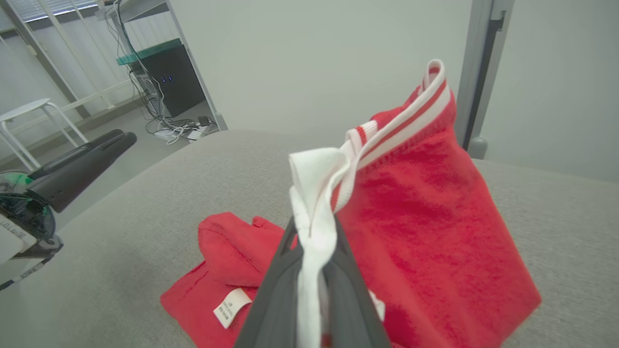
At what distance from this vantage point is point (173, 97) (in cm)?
193.9

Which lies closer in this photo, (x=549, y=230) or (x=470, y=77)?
(x=549, y=230)

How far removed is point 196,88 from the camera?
208.0 cm

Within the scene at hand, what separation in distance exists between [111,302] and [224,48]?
3.031 feet

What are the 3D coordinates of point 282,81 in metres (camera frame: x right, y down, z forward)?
(-0.097, -0.322, 0.871)

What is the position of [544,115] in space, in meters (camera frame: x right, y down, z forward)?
(0.503, -0.126, 0.514)

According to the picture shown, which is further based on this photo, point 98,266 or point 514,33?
point 514,33

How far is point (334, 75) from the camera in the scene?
0.748 metres

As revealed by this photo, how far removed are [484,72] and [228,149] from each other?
1.959 feet

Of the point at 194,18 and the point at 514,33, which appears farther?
the point at 194,18

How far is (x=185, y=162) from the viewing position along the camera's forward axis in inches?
20.05

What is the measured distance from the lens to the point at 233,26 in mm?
857

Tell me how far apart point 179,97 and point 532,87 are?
216.4cm

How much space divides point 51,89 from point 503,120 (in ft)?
11.585

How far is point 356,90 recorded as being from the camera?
2.417 ft

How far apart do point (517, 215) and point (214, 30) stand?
1048 millimetres

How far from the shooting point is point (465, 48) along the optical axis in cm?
54.2

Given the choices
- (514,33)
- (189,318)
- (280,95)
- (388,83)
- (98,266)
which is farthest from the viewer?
(280,95)

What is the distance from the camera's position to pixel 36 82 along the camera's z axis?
221.9 cm

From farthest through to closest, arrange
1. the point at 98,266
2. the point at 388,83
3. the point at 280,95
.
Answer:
the point at 280,95 → the point at 388,83 → the point at 98,266

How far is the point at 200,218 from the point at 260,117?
775mm

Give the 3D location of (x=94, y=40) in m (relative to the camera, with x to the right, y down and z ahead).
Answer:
(-2.251, -1.409, 2.508)

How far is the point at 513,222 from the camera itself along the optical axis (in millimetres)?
240
